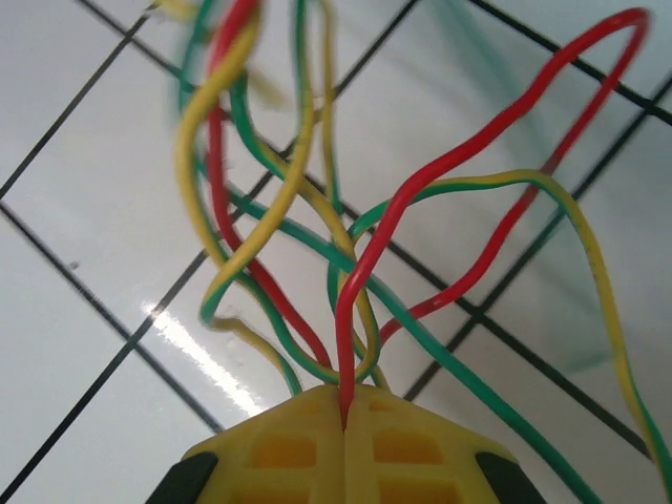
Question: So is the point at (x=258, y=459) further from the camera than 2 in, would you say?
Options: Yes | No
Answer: Yes

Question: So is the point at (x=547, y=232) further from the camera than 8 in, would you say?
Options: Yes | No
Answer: No

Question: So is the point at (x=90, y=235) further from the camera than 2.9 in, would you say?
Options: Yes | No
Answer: Yes

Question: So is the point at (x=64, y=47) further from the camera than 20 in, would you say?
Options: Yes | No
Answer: No

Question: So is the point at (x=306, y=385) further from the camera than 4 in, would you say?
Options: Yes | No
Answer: Yes

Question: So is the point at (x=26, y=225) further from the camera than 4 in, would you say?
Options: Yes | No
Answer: Yes

